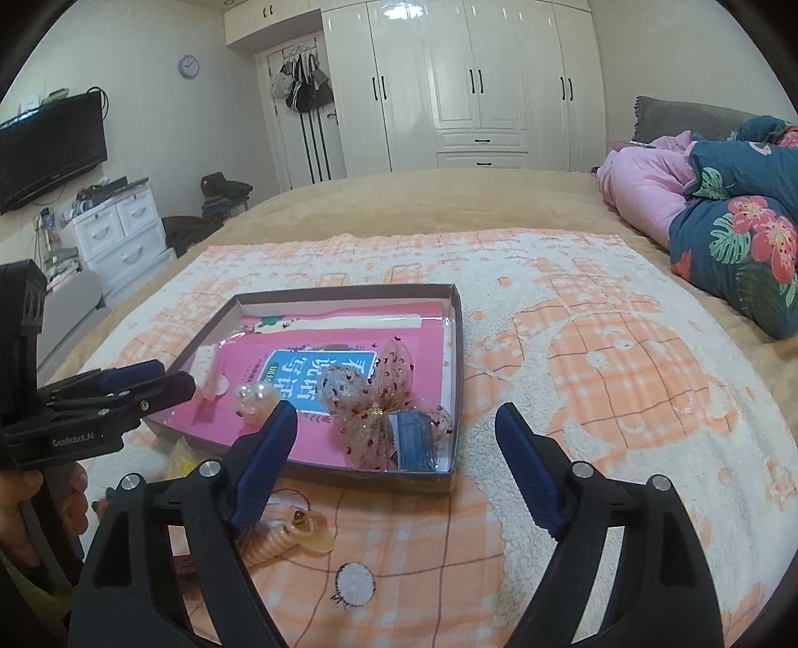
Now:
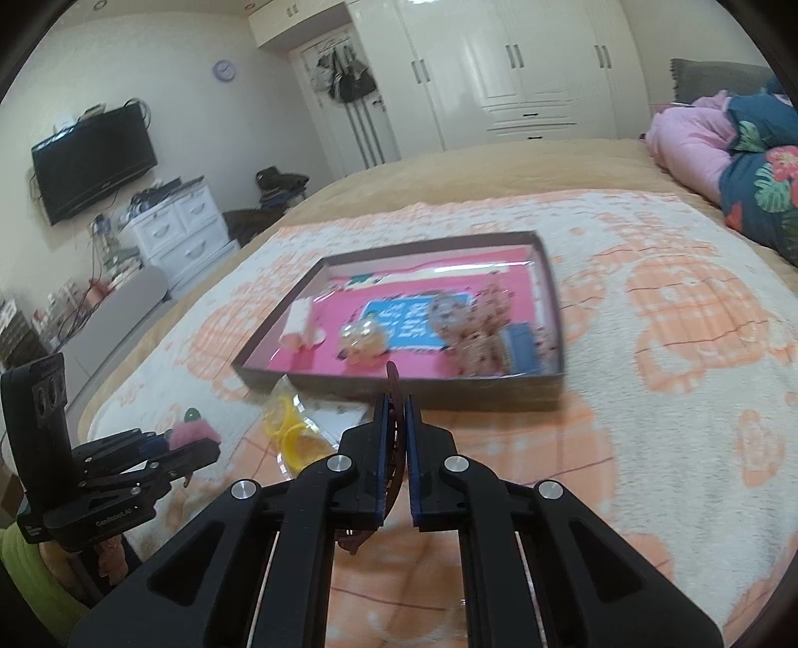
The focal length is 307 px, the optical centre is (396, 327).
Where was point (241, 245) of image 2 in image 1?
[176, 255]
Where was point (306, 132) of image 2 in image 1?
[257, 139]
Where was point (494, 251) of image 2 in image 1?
[409, 303]
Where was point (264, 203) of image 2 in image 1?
[205, 210]
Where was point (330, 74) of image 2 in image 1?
[291, 81]
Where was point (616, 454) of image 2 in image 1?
[507, 550]
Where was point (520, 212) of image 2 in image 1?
[447, 254]
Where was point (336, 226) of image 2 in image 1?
[261, 251]
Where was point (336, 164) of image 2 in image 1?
[283, 175]
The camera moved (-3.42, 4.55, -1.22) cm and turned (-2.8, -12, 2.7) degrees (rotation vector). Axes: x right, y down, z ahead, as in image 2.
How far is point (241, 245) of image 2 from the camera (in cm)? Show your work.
Same point in image 1: (176, 255)
Lens distortion: too large to triangulate
Estimated depth ≈ 159.6 cm
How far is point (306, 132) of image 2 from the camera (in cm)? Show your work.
Same point in image 1: (257, 139)
Lens distortion: too large to triangulate
Estimated depth ≈ 269.3 cm
